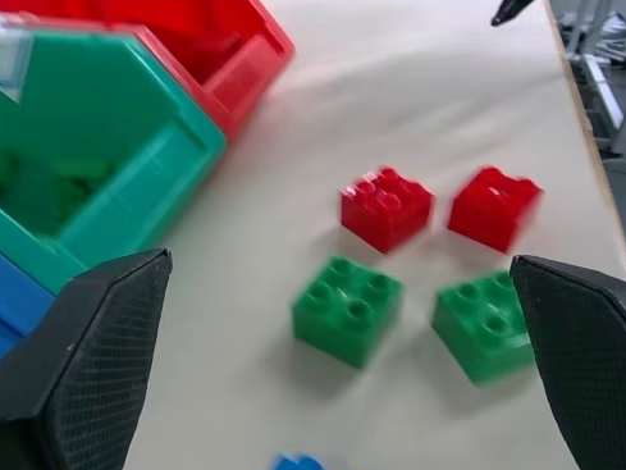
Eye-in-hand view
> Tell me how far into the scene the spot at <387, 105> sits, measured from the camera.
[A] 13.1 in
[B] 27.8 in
[A]
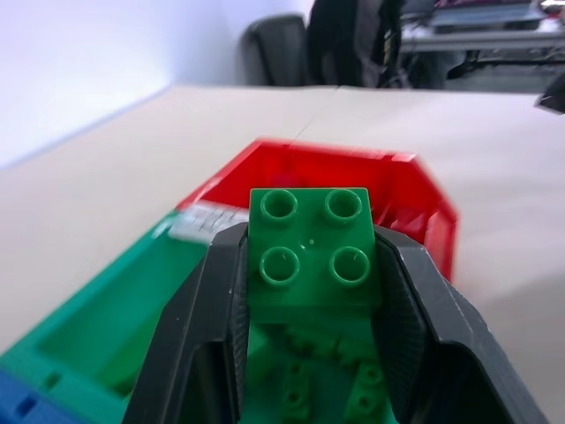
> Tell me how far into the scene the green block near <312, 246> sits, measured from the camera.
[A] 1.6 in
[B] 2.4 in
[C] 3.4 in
[C]
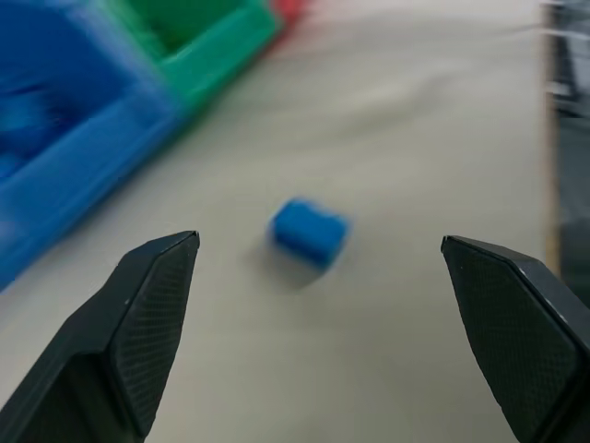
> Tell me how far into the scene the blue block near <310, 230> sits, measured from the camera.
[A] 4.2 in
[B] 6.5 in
[B]
